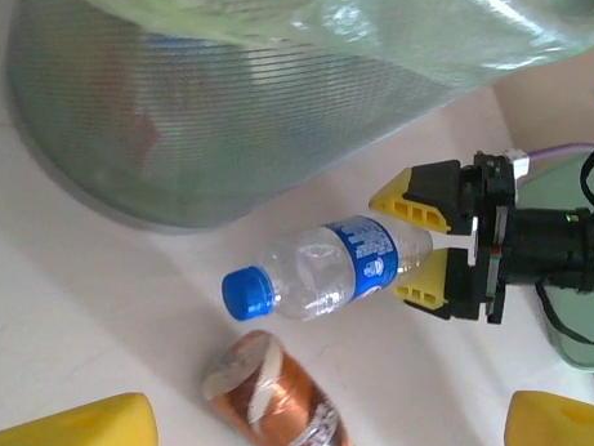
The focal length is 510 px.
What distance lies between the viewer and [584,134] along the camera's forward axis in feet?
2.385

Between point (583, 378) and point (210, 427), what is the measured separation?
534 mm

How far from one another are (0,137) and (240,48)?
21.5cm

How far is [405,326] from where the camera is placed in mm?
482

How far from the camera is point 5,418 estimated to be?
0.277 m

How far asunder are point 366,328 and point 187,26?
0.334m

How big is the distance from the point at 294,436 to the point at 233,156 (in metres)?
0.179

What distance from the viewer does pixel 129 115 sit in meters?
0.253

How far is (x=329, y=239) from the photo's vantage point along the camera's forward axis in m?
0.322

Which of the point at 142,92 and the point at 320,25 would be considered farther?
the point at 142,92

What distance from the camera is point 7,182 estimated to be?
0.319 m

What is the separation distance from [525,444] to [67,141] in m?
0.288

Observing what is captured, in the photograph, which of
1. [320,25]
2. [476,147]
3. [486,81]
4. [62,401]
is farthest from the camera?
[476,147]

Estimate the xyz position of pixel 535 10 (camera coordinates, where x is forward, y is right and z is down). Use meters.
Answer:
(0.157, 0.075, -0.067)

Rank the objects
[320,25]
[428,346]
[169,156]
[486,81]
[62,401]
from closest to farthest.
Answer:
[320,25], [486,81], [169,156], [62,401], [428,346]

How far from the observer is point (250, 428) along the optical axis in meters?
0.313

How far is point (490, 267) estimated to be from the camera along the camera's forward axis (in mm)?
332

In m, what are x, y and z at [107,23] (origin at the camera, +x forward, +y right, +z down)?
(0.214, -0.078, -0.082)

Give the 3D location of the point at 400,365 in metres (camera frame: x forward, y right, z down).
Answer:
(0.460, 0.095, 0.131)

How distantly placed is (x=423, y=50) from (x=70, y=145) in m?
0.217

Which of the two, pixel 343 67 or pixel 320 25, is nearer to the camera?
pixel 320 25

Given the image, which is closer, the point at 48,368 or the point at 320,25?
the point at 320,25

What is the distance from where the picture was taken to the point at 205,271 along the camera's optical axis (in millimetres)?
378
